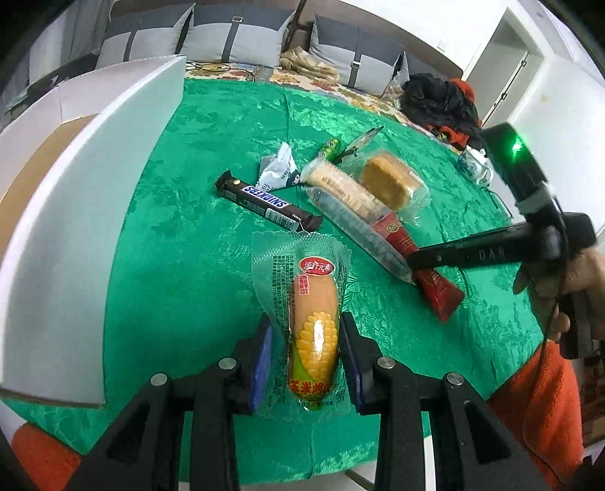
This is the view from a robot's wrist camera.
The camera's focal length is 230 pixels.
1. Quick check: how far is point (x=155, y=121) from point (x=320, y=99)? Report lengths in centimetres. Format: JSON
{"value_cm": 44.5}
2. If you stretched a string from point (x=176, y=363) straight to point (x=432, y=255), how long would it be? Report lengths in centimetres. Format: JSON
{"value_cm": 23.0}
3. How far does the camera sit from point (x=257, y=200)? Report lengths in centimetres. Format: JSON
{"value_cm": 21.8}
